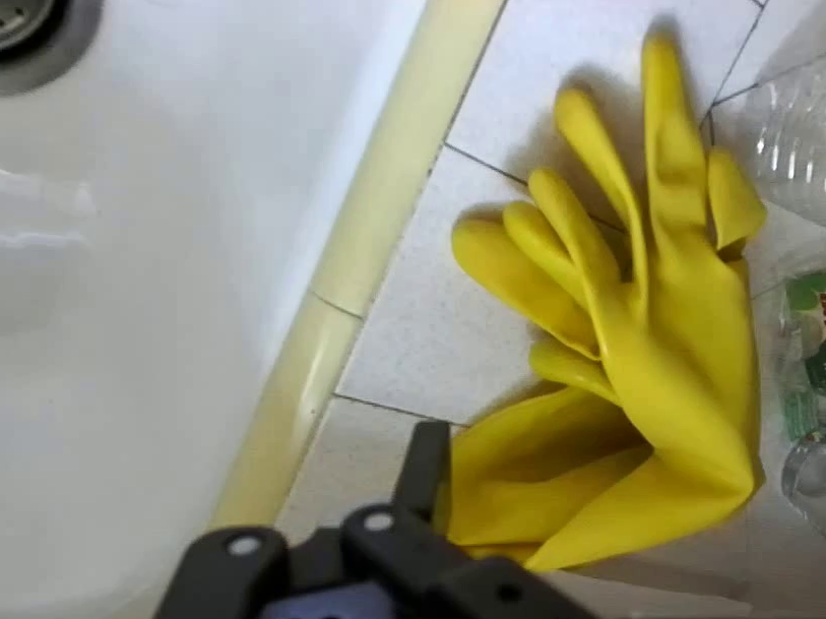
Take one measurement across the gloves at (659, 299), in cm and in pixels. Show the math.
Physical size ≈ 10.3 cm
Edges: (496, 298), (748, 300)
Size in the image = √((748 − 496)² + (300 − 298)²) = 252 px
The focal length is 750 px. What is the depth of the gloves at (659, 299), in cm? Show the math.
Depth = focal length × physical size ÷ size in the image = 750 × 10.3 ÷ 252 = 30.7 cm
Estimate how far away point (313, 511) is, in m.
0.329
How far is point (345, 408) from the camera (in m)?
0.314
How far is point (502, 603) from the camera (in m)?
0.089
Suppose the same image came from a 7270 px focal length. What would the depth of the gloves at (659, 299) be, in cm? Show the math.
Depth = focal length × physical size ÷ size in the image = 7270 × 10.3 ÷ 252 = 297.1 cm
